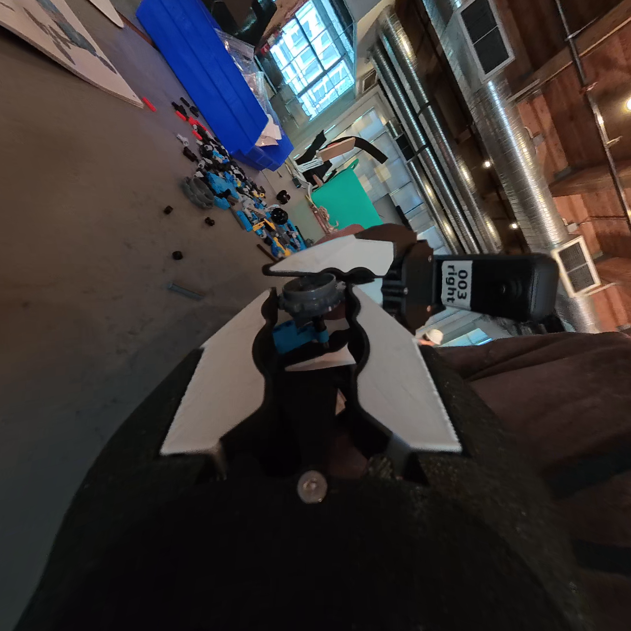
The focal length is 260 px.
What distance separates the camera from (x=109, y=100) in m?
0.261

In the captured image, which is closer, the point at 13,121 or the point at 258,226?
the point at 13,121

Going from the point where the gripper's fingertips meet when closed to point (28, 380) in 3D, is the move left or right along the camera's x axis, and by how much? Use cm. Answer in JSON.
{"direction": "left", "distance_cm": 11.8}

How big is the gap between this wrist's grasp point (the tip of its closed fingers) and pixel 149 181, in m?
0.216

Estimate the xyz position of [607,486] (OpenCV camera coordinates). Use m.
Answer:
(0.228, 0.133, 0.207)

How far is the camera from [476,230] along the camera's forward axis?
483.1 cm

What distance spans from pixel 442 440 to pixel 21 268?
0.190 m

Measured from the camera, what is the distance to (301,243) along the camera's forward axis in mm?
642

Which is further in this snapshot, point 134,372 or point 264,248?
point 264,248

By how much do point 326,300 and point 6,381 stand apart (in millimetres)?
136

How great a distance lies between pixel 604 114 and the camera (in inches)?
101.79

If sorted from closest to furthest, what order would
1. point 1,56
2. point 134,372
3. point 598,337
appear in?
point 134,372 → point 1,56 → point 598,337

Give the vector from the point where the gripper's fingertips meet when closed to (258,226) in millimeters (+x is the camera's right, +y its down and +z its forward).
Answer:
(-92, -129, 276)

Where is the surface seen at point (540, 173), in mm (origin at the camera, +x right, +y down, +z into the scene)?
(2544, -1606, 2998)

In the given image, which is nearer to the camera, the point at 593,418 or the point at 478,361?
the point at 593,418

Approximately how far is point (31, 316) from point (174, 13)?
0.611 meters

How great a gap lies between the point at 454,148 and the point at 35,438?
18.954 ft

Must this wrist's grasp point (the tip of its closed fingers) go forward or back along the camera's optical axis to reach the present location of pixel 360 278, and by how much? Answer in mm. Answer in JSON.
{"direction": "forward", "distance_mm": 53}

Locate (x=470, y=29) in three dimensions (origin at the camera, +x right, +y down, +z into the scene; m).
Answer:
(1.490, -2.760, 2.551)

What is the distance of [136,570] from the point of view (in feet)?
0.135

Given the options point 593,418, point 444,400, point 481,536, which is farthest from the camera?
point 593,418

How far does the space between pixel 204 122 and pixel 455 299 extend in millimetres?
543

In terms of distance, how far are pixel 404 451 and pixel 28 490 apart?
0.131 meters

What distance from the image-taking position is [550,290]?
0.165m

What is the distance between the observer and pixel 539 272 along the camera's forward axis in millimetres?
160

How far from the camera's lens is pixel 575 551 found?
18.6 cm

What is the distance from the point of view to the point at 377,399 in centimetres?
7.4
